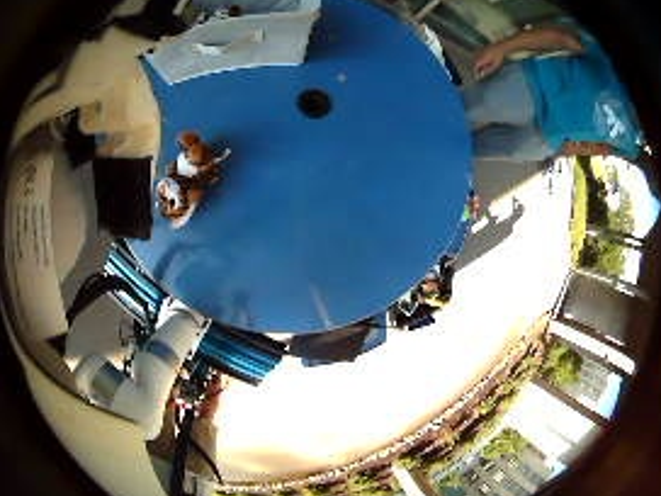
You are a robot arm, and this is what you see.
### Where along the depth axis is the point at (351, 227), counting from the camera, in cm?
40.6 cm

### how far away is the point at (409, 132) from the camera in this shot
Measure in cm.
39.1 cm

### Please tell me whether the point at (341, 100) or the point at (200, 339) is farther from the camera.
the point at (200, 339)

